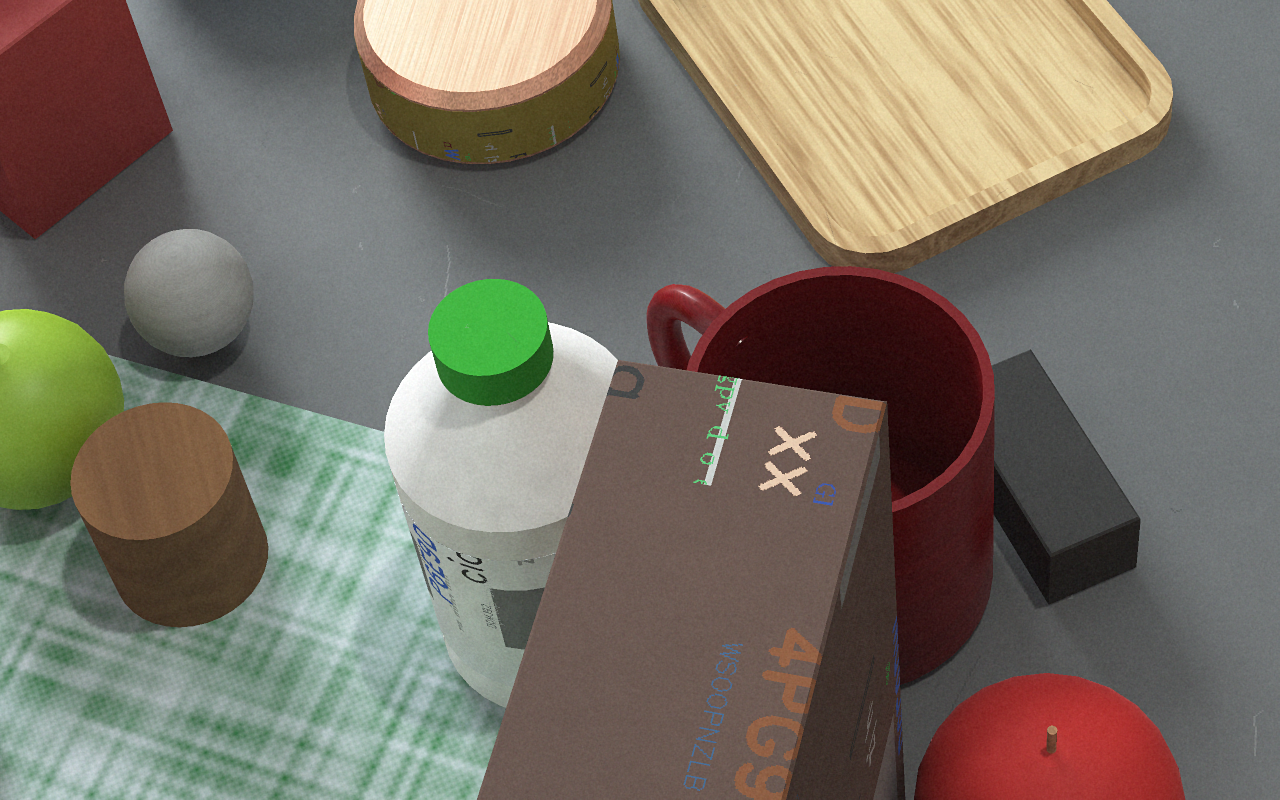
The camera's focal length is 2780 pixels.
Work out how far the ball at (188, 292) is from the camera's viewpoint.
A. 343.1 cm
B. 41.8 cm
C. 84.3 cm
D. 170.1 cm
C.
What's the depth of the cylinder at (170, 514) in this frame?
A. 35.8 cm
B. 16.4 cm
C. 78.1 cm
C.
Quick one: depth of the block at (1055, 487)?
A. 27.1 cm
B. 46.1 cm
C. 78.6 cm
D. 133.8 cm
C.
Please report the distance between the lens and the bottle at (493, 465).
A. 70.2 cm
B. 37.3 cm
A.
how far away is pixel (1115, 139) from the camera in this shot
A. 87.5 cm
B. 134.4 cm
A.
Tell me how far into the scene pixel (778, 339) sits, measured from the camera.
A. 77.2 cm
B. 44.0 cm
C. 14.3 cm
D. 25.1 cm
A.
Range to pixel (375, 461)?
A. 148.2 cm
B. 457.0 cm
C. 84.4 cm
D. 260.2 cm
C.
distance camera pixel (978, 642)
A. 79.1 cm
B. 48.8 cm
A.
